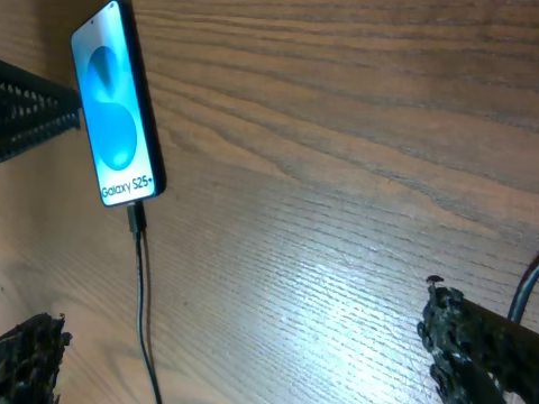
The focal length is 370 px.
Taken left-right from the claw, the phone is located 100 millimeters left.
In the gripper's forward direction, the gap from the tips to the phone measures 244 millimeters.
